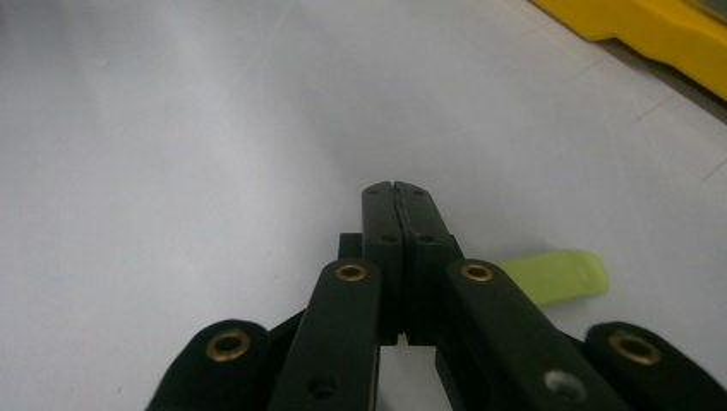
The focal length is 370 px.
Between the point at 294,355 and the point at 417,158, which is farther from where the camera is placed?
the point at 417,158

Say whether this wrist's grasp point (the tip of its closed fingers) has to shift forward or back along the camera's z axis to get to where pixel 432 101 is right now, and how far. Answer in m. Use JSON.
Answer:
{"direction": "forward", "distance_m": 0.033}

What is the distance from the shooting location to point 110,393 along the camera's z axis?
0.300 feet

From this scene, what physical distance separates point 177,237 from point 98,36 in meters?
0.101

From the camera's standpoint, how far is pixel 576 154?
0.137 m

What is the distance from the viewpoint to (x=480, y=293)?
0.065 metres

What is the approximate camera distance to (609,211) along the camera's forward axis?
126 mm

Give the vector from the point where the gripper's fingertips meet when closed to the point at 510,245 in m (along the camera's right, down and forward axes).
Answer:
(0.038, 0.006, 0.005)

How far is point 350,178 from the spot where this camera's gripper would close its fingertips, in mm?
24

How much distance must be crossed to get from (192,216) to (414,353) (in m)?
0.078

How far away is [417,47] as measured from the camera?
16.0 centimetres

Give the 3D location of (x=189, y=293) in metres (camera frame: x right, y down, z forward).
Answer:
(-0.049, 0.025, 0.104)

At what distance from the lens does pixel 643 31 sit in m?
0.147

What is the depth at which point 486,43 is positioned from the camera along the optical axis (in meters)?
0.164

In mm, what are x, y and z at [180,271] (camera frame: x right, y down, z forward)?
(-53, 19, 107)

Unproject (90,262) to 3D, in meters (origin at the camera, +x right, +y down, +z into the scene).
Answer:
(-0.079, 0.017, 0.107)

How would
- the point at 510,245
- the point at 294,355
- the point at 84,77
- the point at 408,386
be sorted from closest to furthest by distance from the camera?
the point at 294,355 < the point at 408,386 < the point at 510,245 < the point at 84,77

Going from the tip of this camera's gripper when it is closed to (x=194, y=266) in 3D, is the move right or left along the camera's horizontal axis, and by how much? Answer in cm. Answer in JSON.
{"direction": "left", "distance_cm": 5.8}

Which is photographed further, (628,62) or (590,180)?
(628,62)

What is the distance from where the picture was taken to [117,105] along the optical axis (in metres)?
0.135

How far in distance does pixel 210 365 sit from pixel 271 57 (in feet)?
0.425

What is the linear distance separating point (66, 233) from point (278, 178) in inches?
2.54

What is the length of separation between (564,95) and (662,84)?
4.6 centimetres

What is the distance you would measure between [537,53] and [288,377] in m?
0.168

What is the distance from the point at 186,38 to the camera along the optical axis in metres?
0.154

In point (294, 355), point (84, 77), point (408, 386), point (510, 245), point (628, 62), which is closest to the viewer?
point (294, 355)

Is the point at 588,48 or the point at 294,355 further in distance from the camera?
the point at 588,48
